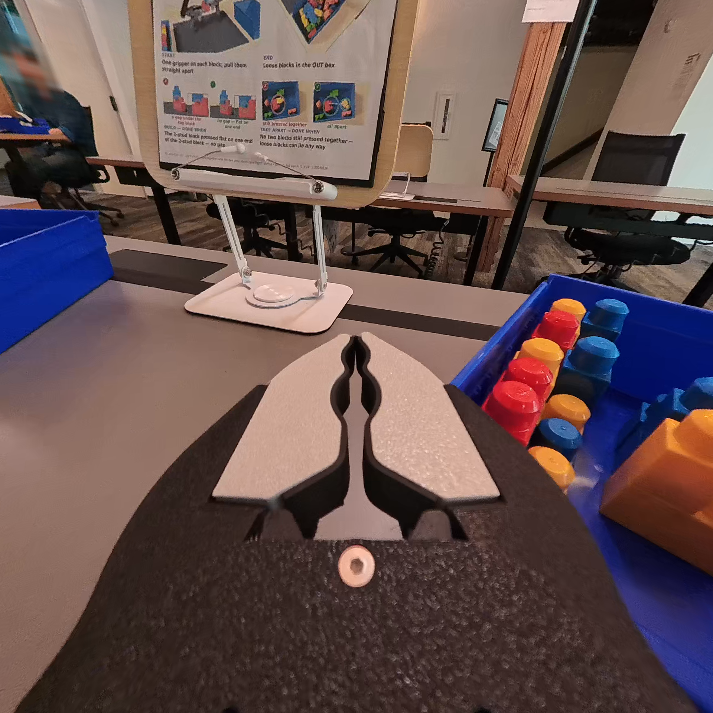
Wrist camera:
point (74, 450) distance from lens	244 mm
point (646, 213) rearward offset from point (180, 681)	1426 mm
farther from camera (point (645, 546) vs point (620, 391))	point (620, 391)
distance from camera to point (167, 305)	449 mm
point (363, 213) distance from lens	1723 mm
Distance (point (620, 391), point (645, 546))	178 mm
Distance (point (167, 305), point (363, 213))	1513 mm
